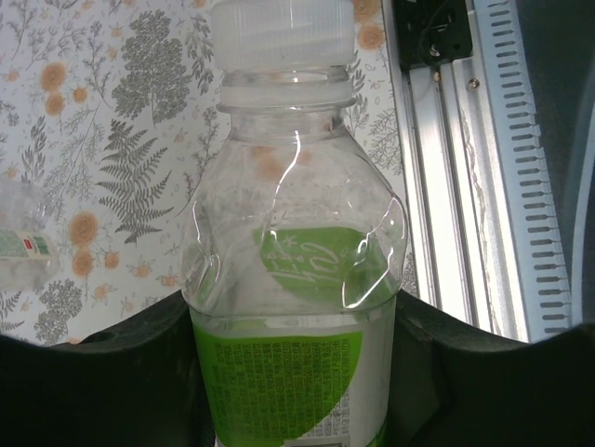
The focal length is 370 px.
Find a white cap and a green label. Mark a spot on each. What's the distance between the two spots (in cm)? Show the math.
White cap: pixel (258, 34), depth: about 7.1 cm
Green label: pixel (273, 386), depth: about 8.2 cm
Gap across the image: about 7.4 cm
Depth gap = 8.2 - 7.1 = 1.1 cm
Distance = sqrt(gap across the image^2 + depth gap^2) = sqrt(7.4^2 + 1.1^2) = 7.5 cm
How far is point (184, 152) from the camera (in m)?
0.417
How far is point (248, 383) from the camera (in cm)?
8.2
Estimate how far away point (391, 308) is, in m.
0.093
